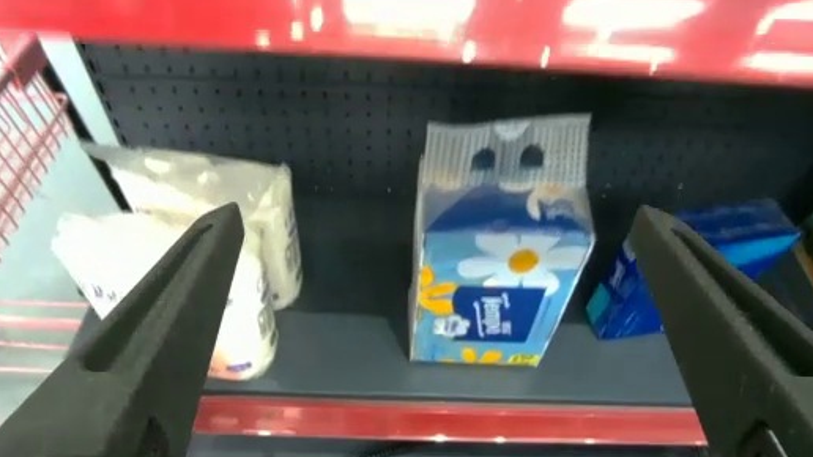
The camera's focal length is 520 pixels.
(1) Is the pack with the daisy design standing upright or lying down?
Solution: It is standing upright.
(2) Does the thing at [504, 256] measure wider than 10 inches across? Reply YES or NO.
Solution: NO
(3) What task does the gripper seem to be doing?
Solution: Picking or placing goods on a shelf
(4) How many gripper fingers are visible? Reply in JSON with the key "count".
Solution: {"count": 2}
